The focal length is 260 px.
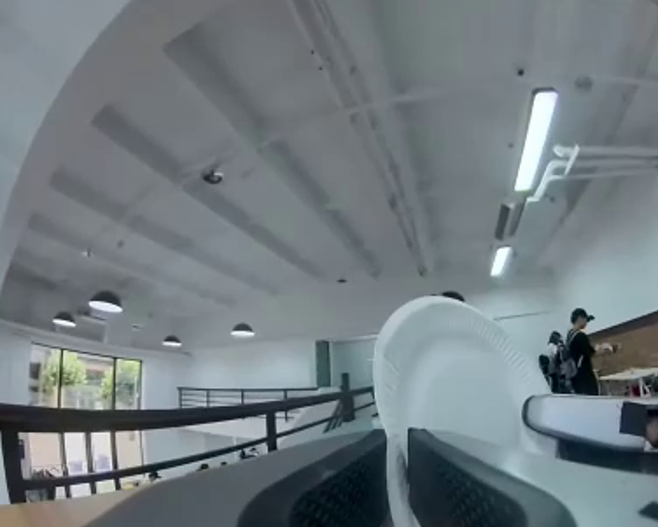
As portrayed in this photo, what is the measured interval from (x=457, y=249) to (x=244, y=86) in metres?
4.51

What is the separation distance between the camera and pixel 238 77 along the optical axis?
8.082 feet

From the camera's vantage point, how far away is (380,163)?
3025 mm

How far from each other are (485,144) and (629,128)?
171.5 centimetres

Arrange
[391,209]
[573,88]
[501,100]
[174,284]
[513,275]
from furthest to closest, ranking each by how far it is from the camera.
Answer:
[174,284], [513,275], [391,209], [501,100], [573,88]

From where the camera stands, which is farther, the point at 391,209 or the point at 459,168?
the point at 391,209

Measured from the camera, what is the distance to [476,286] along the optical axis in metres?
5.51

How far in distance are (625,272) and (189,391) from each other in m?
10.61

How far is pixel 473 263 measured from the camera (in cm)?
545.2

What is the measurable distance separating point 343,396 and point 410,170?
2776mm

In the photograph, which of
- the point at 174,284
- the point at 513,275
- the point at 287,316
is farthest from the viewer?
the point at 287,316

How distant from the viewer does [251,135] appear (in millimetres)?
2991

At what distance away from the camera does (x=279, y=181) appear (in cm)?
356.5

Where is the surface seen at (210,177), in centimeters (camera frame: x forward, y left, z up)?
(254.4, 113.7, 81.5)

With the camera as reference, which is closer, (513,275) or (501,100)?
(501,100)

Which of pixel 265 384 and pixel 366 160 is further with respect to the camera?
pixel 265 384

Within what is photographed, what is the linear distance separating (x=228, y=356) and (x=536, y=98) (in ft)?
27.56

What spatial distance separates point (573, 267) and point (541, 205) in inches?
101.11

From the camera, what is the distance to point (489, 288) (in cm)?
535.4

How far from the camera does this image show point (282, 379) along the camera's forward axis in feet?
22.14

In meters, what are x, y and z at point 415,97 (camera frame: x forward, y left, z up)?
(1.986, -0.642, 1.414)

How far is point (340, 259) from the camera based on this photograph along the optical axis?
19.859 feet

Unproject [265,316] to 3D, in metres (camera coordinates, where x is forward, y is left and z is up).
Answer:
(7.426, 1.793, -1.416)
